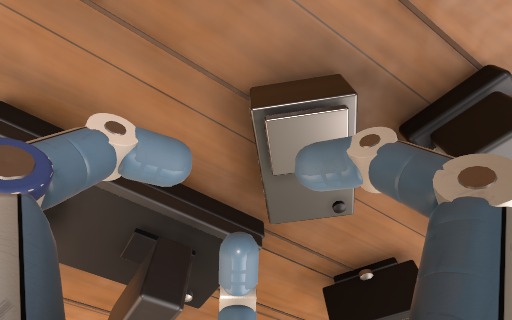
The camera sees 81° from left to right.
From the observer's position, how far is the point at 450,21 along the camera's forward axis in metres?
0.238

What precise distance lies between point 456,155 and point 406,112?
0.068 m

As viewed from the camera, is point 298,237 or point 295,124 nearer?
point 295,124

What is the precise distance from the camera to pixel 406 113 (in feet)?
0.916

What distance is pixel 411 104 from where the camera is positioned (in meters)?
0.275

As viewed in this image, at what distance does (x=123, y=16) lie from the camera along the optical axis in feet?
0.758

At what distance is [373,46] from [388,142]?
185 millimetres

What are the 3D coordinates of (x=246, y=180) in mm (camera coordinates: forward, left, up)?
(317, 10, -22)

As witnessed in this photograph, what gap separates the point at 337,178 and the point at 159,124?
8.54 inches

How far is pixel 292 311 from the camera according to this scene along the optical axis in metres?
0.448

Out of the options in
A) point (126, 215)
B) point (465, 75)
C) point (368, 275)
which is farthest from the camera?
point (368, 275)

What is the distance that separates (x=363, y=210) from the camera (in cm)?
34.3

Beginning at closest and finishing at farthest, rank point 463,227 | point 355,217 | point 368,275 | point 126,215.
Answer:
point 463,227
point 126,215
point 355,217
point 368,275

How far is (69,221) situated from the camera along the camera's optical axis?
0.308m

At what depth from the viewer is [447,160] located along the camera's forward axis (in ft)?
0.253

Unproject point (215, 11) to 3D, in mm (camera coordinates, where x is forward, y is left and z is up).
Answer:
(231, 31, 114)

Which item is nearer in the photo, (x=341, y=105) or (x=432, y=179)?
(x=432, y=179)

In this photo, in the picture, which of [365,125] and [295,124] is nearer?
[295,124]

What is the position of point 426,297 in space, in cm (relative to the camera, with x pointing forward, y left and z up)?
(5.5, -3.1, -2.5)

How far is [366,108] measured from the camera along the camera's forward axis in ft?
0.905

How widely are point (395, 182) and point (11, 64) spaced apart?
30.4 cm

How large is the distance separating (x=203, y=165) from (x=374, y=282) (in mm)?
254

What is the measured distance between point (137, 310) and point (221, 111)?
0.175 metres
